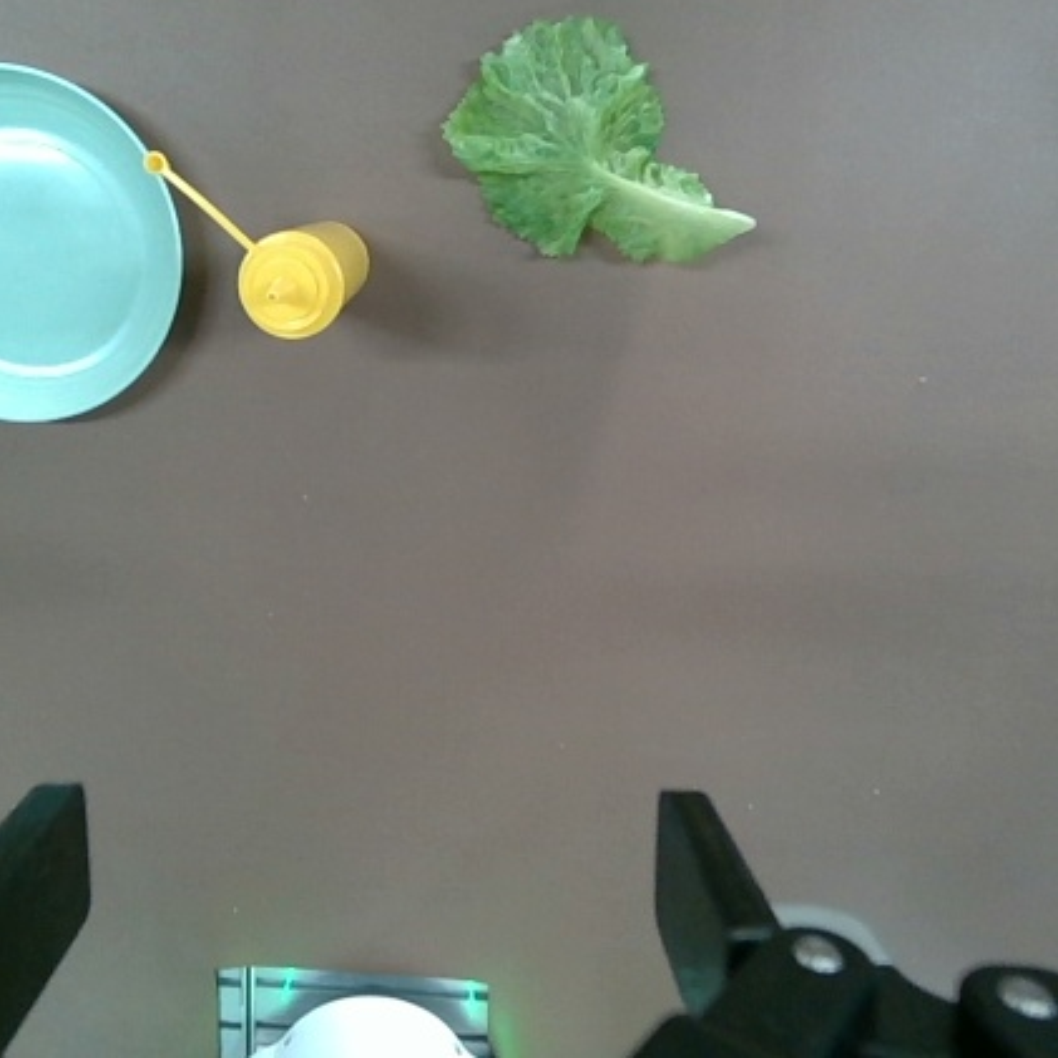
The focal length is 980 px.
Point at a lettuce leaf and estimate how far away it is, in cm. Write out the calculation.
Position in the image: (554, 129)
Endpoints: (502, 46), (651, 258)
Size in pixels = √((651 - 502)² + (258 - 46)²) = 259 px
True size ≈ 14.2 cm
Distance = focal length × true size / size in pixels = 980 × 14.2 / 259 = 53.7 cm
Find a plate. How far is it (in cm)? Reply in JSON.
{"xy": [6, 229], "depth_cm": 56.3}
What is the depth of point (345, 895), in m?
0.68
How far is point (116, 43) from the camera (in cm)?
54.0
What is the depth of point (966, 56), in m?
0.53
